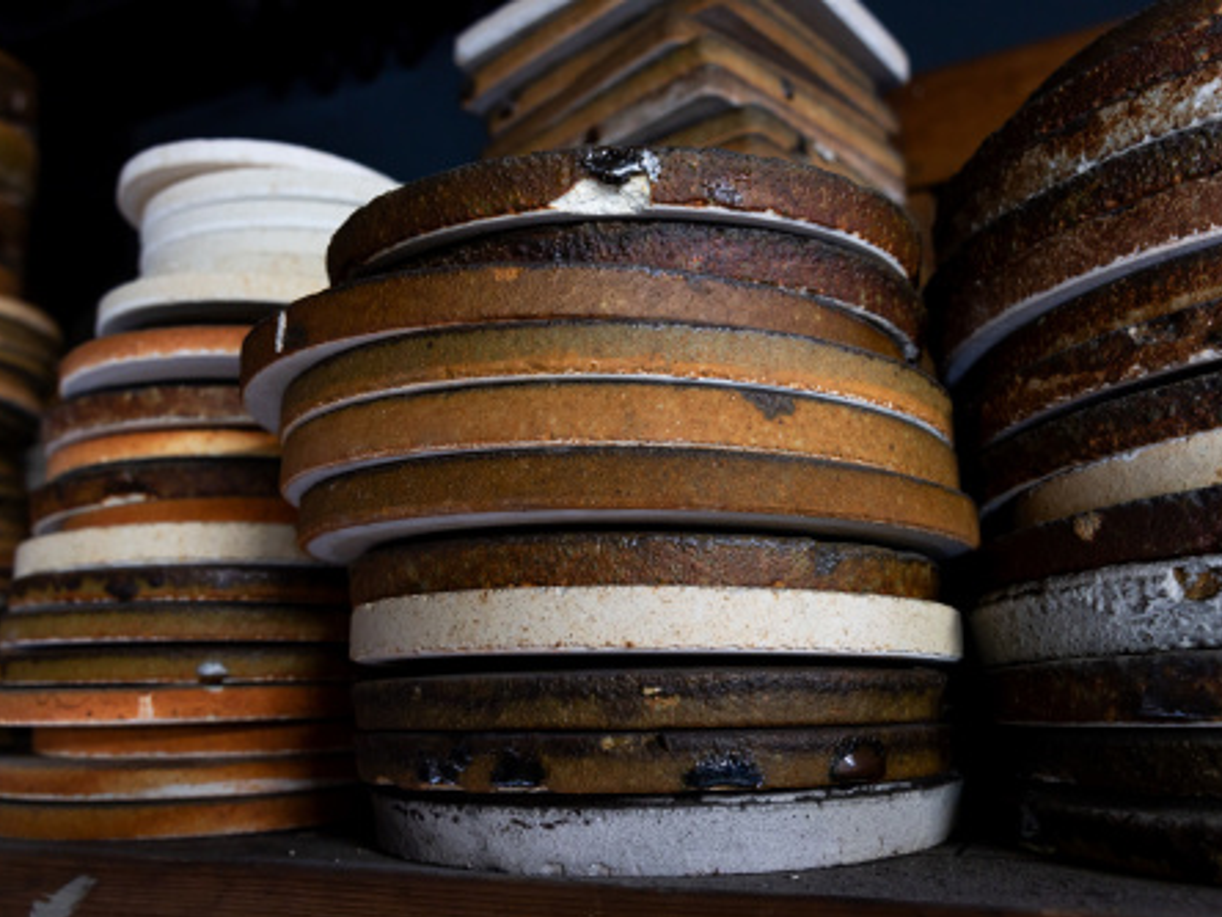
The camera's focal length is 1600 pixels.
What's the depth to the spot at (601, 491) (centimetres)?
46.7 centimetres

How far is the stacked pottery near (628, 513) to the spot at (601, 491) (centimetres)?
1.2 centimetres

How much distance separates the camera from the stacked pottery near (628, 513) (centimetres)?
47.3 centimetres

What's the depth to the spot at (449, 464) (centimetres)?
48.2 centimetres

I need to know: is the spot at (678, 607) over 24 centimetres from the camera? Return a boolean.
true

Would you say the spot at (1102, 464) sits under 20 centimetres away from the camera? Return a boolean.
false

